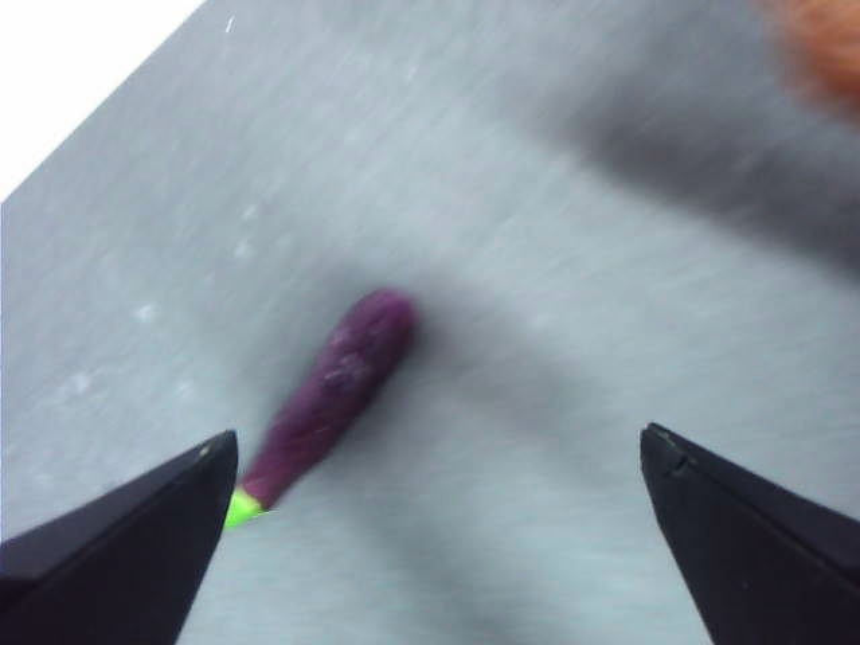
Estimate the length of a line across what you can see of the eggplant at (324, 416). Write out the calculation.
Actual size ≈ 3.6 cm
Edge pixels: (293, 393), (344, 431)
Size in the image = √((344 - 293)² + (431 - 393)²) = 64 px
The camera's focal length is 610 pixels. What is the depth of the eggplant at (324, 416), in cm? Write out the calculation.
Distance from the camera = focal length · actual size / size in the image = 610 · 3.6 / 64 = 34.3 cm
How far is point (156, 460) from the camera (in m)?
0.398
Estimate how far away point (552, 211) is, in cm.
38.6
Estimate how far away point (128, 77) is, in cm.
53.7
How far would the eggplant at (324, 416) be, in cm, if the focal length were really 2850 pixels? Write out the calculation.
Distance from the camera = focal length · actual size / size in the image = 2850 · 3.6 / 64 = 160.3 cm
